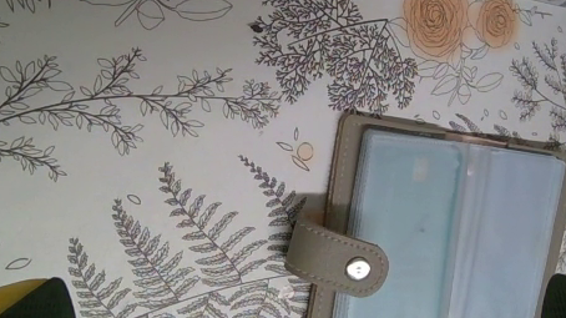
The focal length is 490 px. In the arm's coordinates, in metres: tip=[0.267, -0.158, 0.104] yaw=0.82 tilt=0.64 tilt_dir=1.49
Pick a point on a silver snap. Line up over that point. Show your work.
Silver snap: at (358, 269)
Where the gripper would land: (174, 204)
Error right in the picture ≈ 0.063 m
Error up in the picture ≈ -0.028 m
Picture right, in the arm's axes = (cos(yaw), sin(yaw)) = (cos(0.82), sin(0.82)) = (0.682, 0.731)
Picture up, in the arm's axes = (-sin(yaw), cos(yaw)) = (-0.731, 0.682)
Move = error right × picture right + error up × picture up = 0.063 × (0.682, 0.731) + (-0.028) × (-0.731, 0.682) = (0.063, 0.027) m
New position = tip + move = (0.267, -0.158) + (0.063, 0.027) = (0.330, -0.131) m
Distance to move = √(0.063² + 0.027²) = 0.069 m
Lined up to begin with (within 0.02 m)? 0.069 ≥ 0.02, so no
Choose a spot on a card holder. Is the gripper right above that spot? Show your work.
Card holder: at (449, 217)
Where the gripper would land: (174, 204)
Error right in the picture ≈ 0.126 m
Error up in the picture ≈ -0.021 m
Picture right, in the arm's axes = (cos(yaw), sin(yaw)) = (cos(0.82), sin(0.82)) = (0.682, 0.731)
Picture up, in the arm's axes = (-sin(yaw), cos(yaw)) = (-0.731, 0.682)
Move = error right × picture right + error up × picture up = 0.126 × (0.682, 0.731) + (-0.021) × (-0.731, 0.682) = (0.101, 0.078) m
New position = tip + move = (0.267, -0.158) + (0.101, 0.078) = (0.368, -0.080) m
Distance to move = √(0.101² + 0.078²) = 0.128 m
Lined up (within 0.02 m)? 0.128 ≥ 0.02, so no
